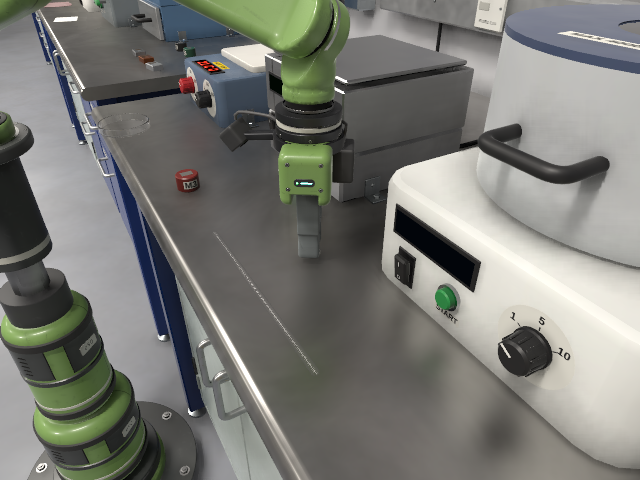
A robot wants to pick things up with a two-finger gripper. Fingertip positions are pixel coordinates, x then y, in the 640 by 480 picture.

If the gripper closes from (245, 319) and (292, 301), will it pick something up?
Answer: Yes

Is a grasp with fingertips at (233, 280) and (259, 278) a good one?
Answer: Yes

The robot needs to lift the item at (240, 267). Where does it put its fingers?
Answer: [[243, 297], [269, 288]]

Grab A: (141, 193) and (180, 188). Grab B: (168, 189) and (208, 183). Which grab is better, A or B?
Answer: B

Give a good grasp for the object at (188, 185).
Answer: [[169, 187], [207, 182]]

